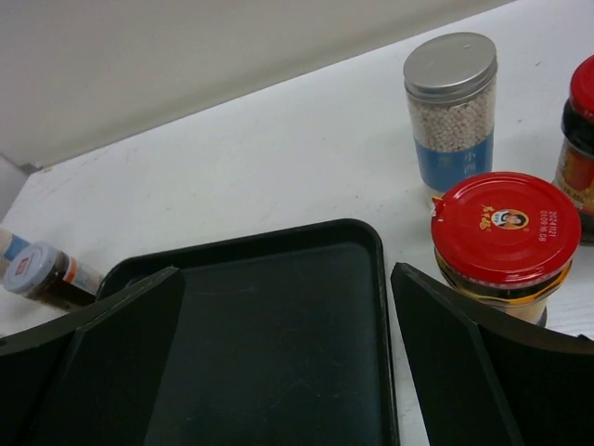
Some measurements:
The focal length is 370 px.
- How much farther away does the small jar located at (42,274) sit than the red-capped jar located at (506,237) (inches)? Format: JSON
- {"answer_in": 8.4}
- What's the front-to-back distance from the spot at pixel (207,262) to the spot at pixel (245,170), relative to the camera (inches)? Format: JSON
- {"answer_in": 3.0}
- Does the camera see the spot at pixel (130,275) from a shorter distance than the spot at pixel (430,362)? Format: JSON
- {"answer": false}
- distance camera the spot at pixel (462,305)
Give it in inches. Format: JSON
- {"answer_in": 3.8}
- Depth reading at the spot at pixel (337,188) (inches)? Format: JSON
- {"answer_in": 16.3}
